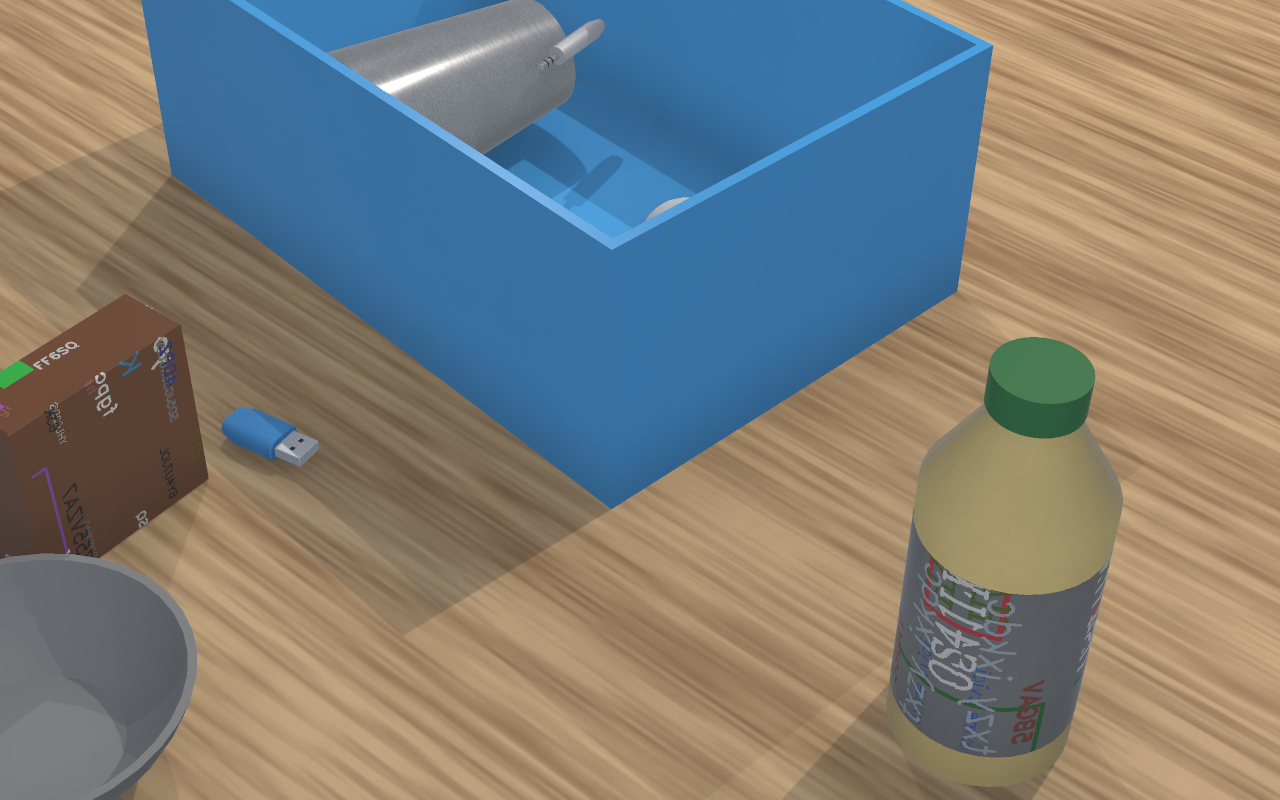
I need to know: is the plug at (x=268, y=436) nearer the camera than the bottle at (x=1004, y=573) is?
Nope
Give the depth of the box at (x=97, y=433) relative to the camera. Measure in inches. No need to be exact.
27 in
How far away does the spot at pixel (x=962, y=413) sit from the point where this was shot? Measure in inches. No need to be exact.
30 in
